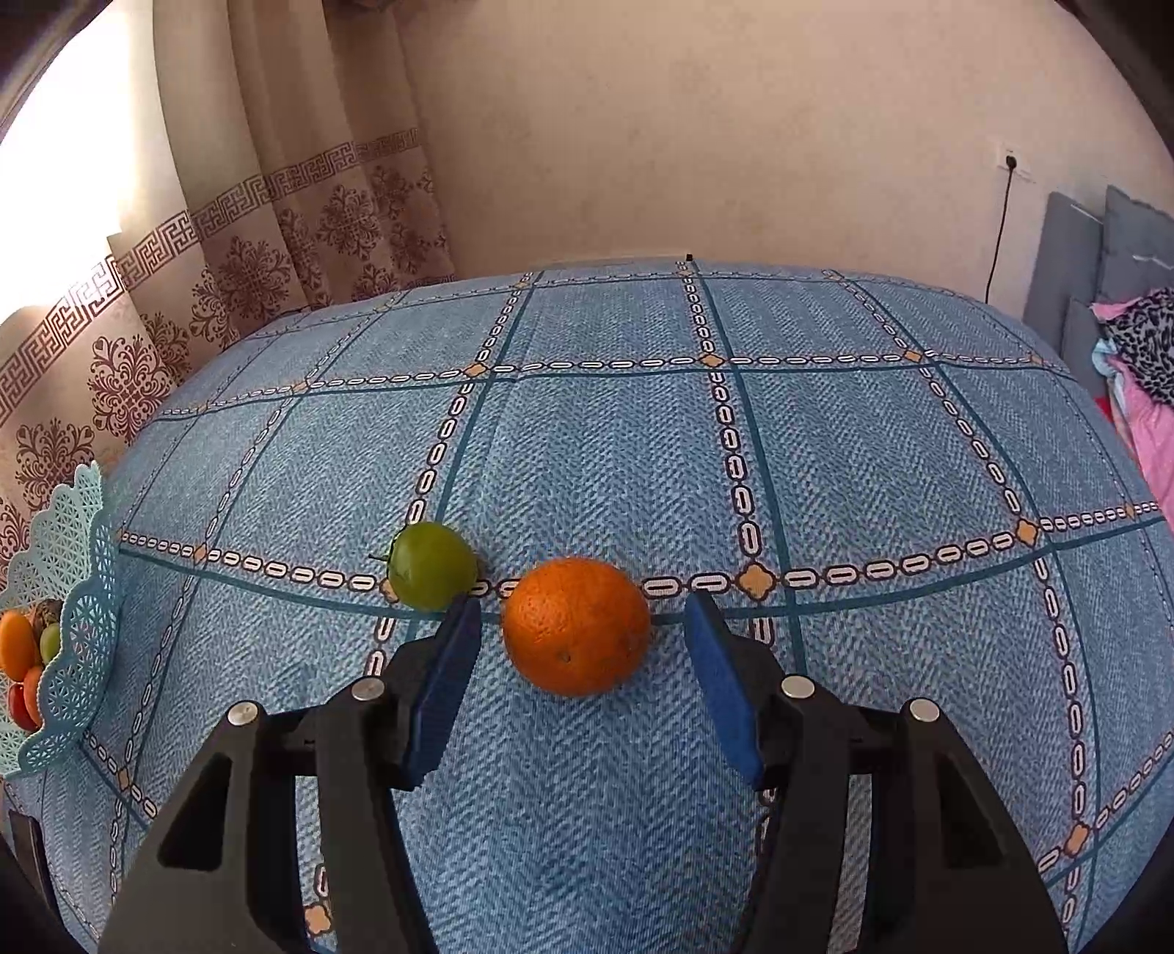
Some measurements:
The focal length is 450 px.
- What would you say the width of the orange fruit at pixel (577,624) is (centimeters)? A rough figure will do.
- 4 centimetres
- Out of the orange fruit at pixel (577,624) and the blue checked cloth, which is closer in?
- The orange fruit, I think.
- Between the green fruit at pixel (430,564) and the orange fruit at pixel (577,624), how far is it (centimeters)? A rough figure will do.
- Just about 6 centimetres.
